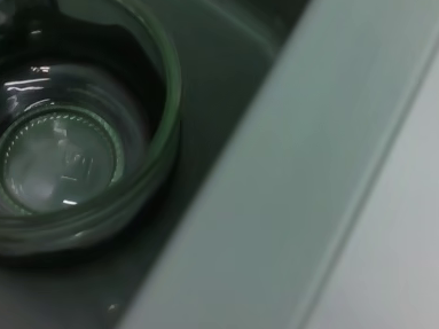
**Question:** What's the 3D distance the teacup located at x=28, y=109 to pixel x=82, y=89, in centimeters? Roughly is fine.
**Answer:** 2 centimeters.

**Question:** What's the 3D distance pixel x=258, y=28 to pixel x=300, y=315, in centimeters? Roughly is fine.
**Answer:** 19 centimeters.

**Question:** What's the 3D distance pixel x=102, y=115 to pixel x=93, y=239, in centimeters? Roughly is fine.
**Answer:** 5 centimeters.

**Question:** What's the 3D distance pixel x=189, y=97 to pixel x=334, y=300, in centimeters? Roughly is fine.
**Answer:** 8 centimeters.

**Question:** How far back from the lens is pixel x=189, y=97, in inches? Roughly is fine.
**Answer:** 9 inches.

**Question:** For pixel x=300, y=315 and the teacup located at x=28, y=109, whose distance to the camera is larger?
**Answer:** The teacup located at x=28, y=109.

